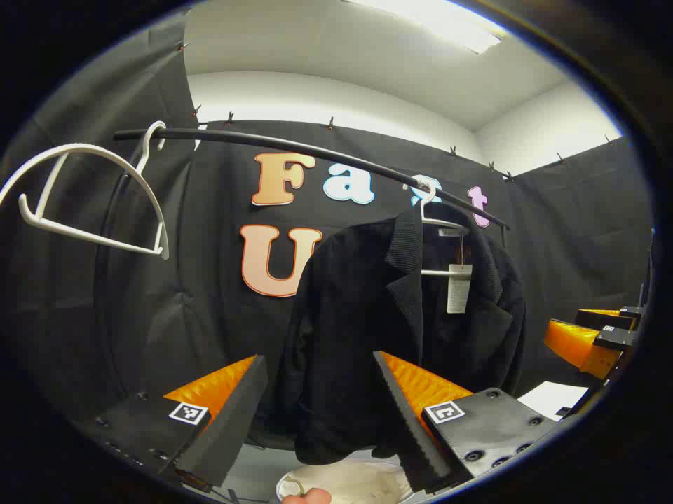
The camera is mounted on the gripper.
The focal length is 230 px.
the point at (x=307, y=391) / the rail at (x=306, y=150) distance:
45.0 cm
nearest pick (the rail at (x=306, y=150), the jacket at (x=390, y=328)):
The rail
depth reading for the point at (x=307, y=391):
31.9 cm
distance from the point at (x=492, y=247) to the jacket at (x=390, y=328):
28.6 cm
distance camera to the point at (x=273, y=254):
94.1 cm
